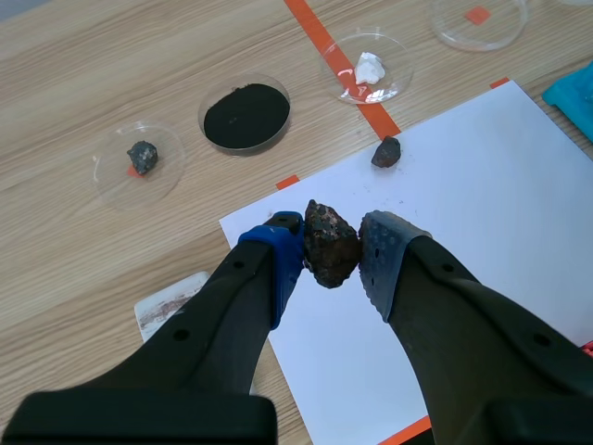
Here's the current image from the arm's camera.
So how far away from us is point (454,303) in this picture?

9.1 cm

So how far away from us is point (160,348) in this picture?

7.4 cm

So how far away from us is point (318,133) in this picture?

33.6 cm

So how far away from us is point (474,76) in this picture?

34.0 cm

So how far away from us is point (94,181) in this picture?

34.5 cm

